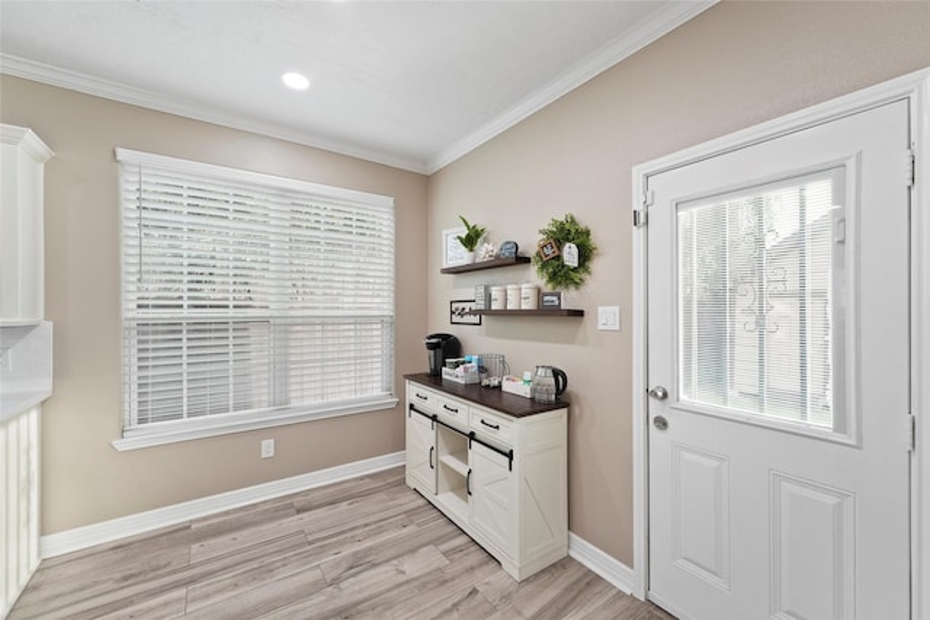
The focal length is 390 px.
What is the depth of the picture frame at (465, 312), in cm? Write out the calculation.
Opposite edges: (449, 317), (482, 317)
Actual span ≈ 26.9 cm
Apparent span = 482 − 449 = 33 px
Depth = focal length × actual span / apparent span = 390 × 26.9 / 33 = 317.9 cm
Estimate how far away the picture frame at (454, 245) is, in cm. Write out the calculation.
Opposite edges: (451, 228), (455, 266)
Actual span ≈ 31.9 cm
Apparent span = √((455 − 451)² + (266 − 228)²) = 38 px
Depth = focal length × actual span / apparent span = 390 × 31.9 / 38 = 327.4 cm
